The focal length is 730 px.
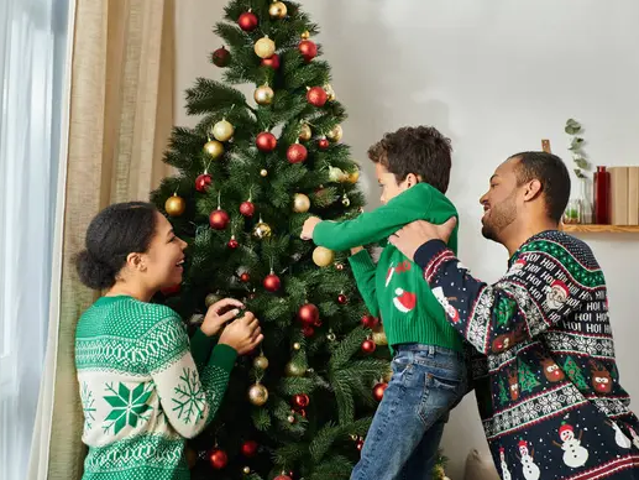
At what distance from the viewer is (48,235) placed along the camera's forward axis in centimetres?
205

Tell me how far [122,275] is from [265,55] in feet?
2.57

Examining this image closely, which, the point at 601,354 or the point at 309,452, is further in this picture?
the point at 309,452

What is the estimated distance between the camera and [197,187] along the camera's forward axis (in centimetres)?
213

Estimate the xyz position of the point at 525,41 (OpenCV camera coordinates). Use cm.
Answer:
(94, -90, 331)

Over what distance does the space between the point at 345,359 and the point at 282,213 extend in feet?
1.52

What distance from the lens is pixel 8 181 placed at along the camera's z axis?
1.86 metres

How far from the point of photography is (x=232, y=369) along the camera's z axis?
205cm

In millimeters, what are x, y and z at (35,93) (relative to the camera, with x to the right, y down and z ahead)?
(-778, -401, 1983)

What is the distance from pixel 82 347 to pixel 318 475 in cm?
74

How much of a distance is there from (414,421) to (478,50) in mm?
2075

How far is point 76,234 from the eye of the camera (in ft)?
6.46

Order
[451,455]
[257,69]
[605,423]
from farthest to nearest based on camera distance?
[451,455] > [257,69] > [605,423]

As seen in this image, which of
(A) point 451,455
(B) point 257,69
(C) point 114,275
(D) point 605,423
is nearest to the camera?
(D) point 605,423

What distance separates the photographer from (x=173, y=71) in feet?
10.0

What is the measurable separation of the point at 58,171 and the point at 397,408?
3.67 feet

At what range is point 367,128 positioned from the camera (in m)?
3.31

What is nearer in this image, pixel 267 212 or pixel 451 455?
pixel 267 212

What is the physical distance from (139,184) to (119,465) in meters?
1.11

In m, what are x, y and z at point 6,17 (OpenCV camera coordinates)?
(-0.78, -0.55, 1.81)

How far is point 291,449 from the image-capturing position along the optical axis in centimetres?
201

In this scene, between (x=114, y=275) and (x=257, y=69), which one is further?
(x=257, y=69)

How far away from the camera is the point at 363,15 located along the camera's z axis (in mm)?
3302
